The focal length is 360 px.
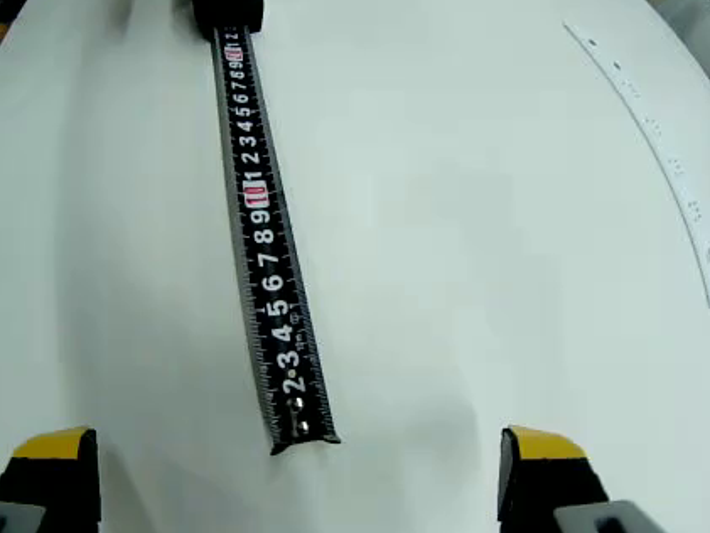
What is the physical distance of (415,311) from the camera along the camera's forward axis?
0.150 metres

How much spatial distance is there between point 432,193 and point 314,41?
123 millimetres

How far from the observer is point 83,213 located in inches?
5.52

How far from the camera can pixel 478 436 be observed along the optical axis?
0.139 m

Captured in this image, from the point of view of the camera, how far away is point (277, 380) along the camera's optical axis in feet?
0.401

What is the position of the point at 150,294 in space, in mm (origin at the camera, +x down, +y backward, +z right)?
(12, -136, -88)

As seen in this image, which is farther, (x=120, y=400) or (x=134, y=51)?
(x=134, y=51)

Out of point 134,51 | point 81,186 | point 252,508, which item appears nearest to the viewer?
point 252,508

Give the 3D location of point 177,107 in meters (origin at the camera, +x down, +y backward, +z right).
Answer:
(-0.089, -0.164, -0.095)

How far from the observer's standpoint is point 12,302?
120 mm

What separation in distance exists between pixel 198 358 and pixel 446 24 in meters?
0.269

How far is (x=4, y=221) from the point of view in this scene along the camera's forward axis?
13.0 cm

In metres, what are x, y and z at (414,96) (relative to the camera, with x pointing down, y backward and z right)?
(-0.096, -0.185, 0.036)

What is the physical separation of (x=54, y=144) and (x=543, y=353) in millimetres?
296

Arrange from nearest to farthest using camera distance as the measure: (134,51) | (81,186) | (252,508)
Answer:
(252,508)
(81,186)
(134,51)

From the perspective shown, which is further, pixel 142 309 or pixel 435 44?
pixel 435 44

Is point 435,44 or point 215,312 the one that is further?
point 435,44

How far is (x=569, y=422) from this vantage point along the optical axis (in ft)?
0.478

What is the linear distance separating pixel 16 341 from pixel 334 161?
0.191 meters

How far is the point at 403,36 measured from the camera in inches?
7.96

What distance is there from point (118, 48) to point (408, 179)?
22.0cm

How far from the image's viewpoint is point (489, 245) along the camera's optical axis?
6.48 inches

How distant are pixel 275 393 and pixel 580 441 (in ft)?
0.523
